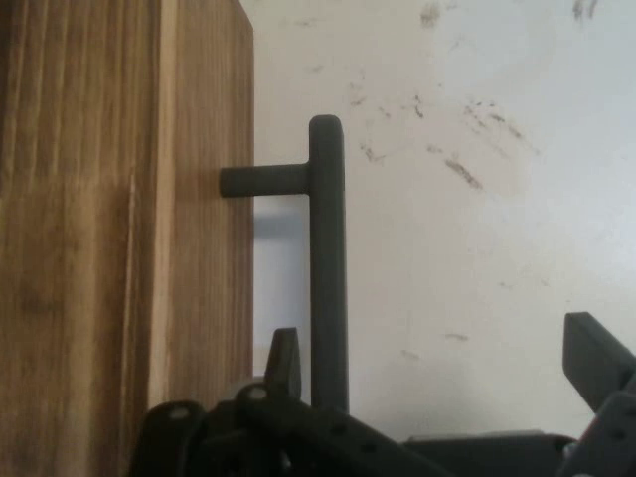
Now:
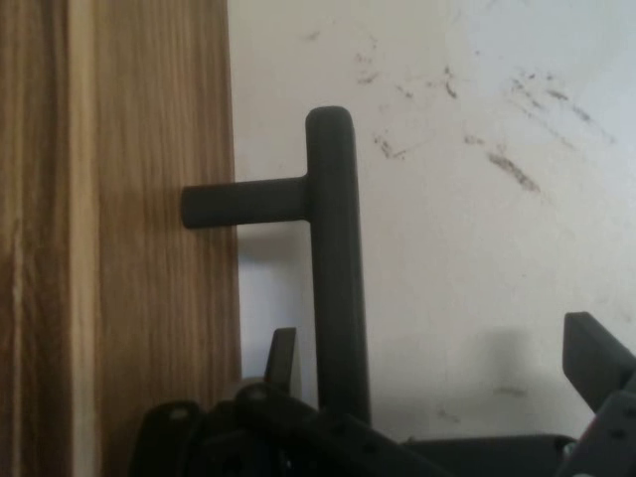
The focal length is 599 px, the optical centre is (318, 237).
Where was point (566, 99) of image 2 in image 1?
[504, 121]
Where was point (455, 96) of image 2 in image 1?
[422, 117]
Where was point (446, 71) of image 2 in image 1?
[416, 98]
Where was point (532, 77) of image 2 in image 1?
[479, 104]
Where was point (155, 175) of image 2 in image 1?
[205, 155]
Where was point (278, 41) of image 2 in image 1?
[291, 71]
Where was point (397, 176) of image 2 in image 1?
[377, 174]
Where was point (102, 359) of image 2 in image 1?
[174, 261]
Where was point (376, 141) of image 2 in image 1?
[362, 148]
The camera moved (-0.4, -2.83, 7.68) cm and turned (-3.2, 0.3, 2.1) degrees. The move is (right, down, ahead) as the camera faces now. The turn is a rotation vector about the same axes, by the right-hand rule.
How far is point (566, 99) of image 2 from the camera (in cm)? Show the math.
In image 1: (504, 121)
Lens distortion: small
Corrected for the turn = (504, 121) rotated by (3.2, -0.3, -2.1) degrees = (498, 79)
Disparity in x = 498 - 566 = -68 px
Pixels from centre = 498 - 318 = 180 px
Depth = (focal length × move right - pixels from centre × move ahead) / disparity = (599 × (-0.4) - 180 × 7.68) / (-68) = (-239.6 - 1382.4) / (-68) = -1622 / (-68) = 23.9 cm
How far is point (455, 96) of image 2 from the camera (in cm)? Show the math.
In image 1: (422, 117)
Lens distortion: small
Corrected for the turn = (422, 117) rotated by (3.2, -0.3, -2.1) degrees = (415, 78)
Disparity in x = 415 - 455 = -40 px
Pixels from centre = 415 - 318 = 97 px
Depth = (focal length × move right - pixels from centre × move ahead) / disparity = (599 × (-0.4) - 97 × 7.68) / (-40) = (-239.6 - 744.96) / (-40) = -984.56 / (-40) = 24.6 cm
